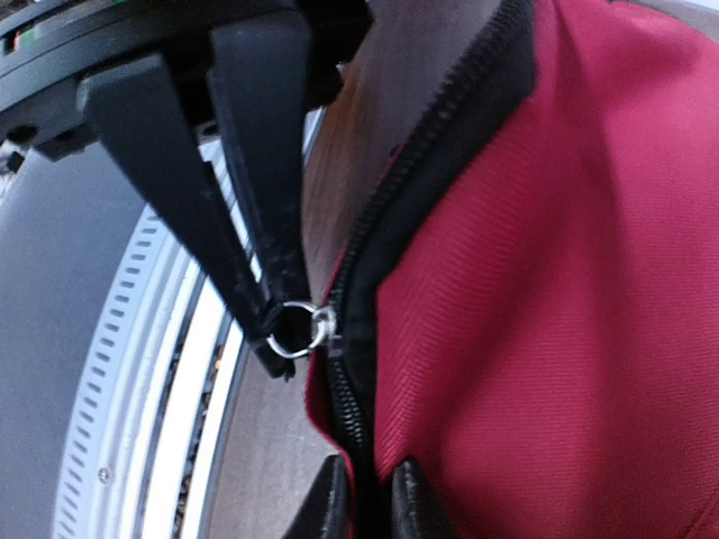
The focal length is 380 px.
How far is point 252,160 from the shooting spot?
0.071m

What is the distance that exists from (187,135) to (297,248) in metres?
0.033

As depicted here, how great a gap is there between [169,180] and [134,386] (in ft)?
0.650

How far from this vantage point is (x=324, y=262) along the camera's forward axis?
21.5 cm

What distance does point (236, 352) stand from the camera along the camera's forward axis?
0.202 m

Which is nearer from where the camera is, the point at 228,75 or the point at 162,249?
the point at 228,75

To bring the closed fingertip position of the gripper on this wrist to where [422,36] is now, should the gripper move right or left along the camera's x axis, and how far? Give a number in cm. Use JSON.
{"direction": "right", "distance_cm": 5.0}

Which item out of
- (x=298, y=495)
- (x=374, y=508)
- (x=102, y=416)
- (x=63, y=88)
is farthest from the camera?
(x=102, y=416)

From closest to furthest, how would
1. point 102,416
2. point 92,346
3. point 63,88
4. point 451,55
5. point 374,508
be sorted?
1. point 63,88
2. point 374,508
3. point 102,416
4. point 92,346
5. point 451,55

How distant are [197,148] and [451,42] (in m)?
0.300

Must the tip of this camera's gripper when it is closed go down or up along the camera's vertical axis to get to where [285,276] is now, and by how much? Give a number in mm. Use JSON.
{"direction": "up", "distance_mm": 52}

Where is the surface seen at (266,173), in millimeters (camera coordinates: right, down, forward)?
(-20, -19, 73)

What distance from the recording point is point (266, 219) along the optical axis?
0.076 m

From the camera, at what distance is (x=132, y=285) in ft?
0.777

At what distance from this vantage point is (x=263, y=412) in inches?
7.25

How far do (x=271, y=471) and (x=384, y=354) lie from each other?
12.8 centimetres

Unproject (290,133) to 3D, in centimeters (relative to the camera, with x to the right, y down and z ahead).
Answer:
(-1.5, -2.7, 7.2)

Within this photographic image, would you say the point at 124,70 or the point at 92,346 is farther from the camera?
the point at 92,346

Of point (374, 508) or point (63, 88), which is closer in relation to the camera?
point (63, 88)

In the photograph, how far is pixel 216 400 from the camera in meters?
0.192

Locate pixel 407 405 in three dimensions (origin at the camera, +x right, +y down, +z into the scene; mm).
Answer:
(10, 33, 85)

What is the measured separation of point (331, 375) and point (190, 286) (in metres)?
0.173

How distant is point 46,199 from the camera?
32.6cm

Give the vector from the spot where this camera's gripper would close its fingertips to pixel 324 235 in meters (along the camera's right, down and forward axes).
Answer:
(-0.026, -0.073, 0.131)

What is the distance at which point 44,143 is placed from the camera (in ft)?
0.225

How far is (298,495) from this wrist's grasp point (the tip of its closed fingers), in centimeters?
9.6

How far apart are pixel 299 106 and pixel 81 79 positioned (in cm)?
4.6
